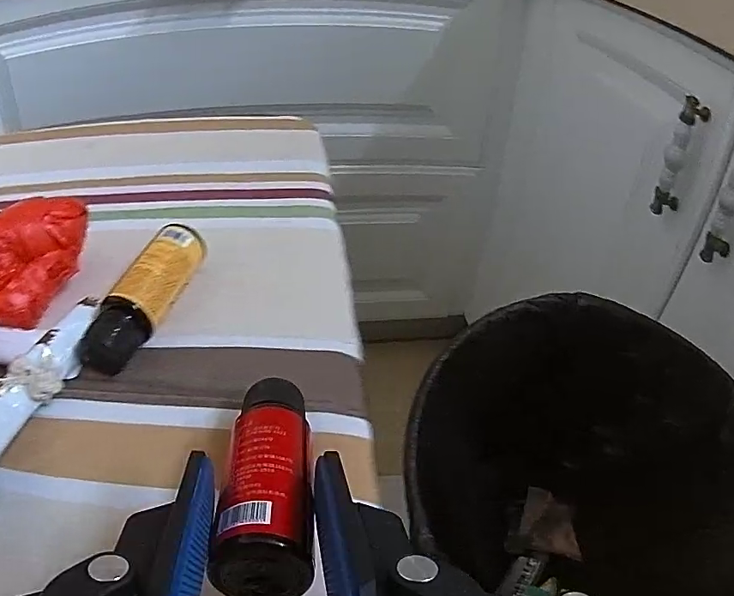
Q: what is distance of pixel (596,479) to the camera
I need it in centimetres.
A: 39.6
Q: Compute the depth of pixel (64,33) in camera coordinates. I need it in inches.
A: 21.3
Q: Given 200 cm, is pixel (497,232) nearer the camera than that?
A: Yep
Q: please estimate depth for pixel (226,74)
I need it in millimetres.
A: 638
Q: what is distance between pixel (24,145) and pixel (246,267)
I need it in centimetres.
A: 25.3
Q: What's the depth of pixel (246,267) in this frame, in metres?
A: 0.232
